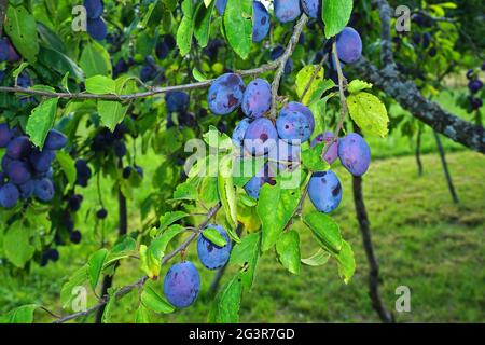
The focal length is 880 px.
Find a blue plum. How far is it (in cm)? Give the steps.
Position in the image: (182, 285)
Opposite edges: (178, 307), (185, 261)
Span in pixels = sqrt((185 - 178)**2 + (307 - 261)**2) = 47 px
Real span ~ 4.2 cm
Depth = focal length * real span / span in pixels = 880 * 4.2 / 47 = 78.6 cm
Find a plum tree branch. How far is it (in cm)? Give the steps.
Position in the image: (143, 279)
Opposite edges: (53, 322), (219, 208)
Span in pixels = sqrt((219 - 53)**2 + (322 - 208)**2) = 201 px
Real span ~ 17.4 cm
Depth = focal length * real span / span in pixels = 880 * 17.4 / 201 = 76.2 cm
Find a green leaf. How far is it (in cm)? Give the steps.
Position in the image: (276, 210)
Opposite edges: (265, 250), (278, 178)
Span in pixels = sqrt((278 - 265)**2 + (250 - 178)**2) = 73 px
Real span ~ 5.8 cm
Depth = focal length * real span / span in pixels = 880 * 5.8 / 73 = 69.9 cm
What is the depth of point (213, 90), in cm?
78.6
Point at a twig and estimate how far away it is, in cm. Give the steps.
Position in the image: (283, 63)
Opposite edges: (268, 116), (302, 14)
Span in pixels = sqrt((302 - 268)**2 + (116 - 14)**2) = 108 px
Real span ~ 9.5 cm
Depth = focal length * real span / span in pixels = 880 * 9.5 / 108 = 77.4 cm
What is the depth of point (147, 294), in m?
0.769
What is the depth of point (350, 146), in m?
0.761
